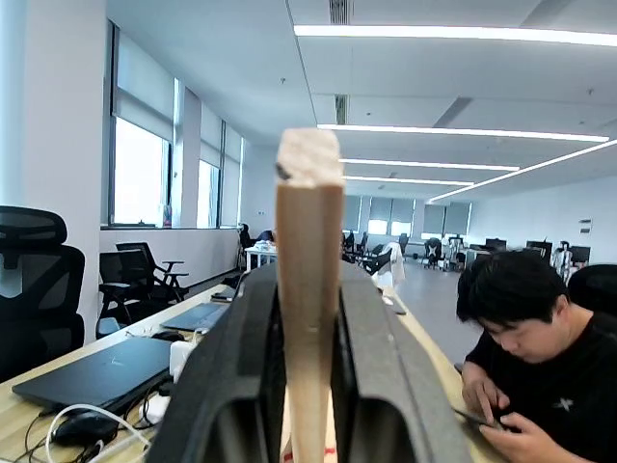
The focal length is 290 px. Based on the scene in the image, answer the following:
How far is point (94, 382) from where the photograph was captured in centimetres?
67.4

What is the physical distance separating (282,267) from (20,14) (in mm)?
2047

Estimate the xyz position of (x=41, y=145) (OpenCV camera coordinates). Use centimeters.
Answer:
(-124.6, -48.5, 136.1)

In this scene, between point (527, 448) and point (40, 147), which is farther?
point (40, 147)

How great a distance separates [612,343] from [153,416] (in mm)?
922

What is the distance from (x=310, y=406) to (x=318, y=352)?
0.023 metres

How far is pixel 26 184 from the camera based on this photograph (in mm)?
1313

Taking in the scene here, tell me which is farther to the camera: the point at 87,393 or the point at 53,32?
the point at 53,32

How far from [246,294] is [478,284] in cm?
69.8

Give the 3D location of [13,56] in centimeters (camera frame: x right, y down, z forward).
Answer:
(-132.4, -86.3, 126.6)

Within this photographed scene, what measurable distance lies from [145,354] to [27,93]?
134.9 centimetres

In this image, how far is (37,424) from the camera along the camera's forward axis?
1.808 ft

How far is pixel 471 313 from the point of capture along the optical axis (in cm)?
66.1

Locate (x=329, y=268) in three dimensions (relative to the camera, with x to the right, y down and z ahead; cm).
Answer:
(0.5, 0.4, 6.4)

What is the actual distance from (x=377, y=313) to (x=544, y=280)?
2.340 ft

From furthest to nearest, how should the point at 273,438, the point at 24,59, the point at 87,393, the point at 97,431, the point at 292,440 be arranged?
the point at 24,59 > the point at 87,393 > the point at 97,431 > the point at 292,440 > the point at 273,438

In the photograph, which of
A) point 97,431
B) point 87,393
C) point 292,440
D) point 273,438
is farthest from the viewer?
point 87,393

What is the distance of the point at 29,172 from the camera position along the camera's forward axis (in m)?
1.321

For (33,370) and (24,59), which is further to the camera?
(24,59)

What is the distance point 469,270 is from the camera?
2.272 feet

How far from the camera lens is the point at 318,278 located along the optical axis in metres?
0.065

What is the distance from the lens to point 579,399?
0.589 metres

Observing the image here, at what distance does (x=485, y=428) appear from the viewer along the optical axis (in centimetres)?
59.8
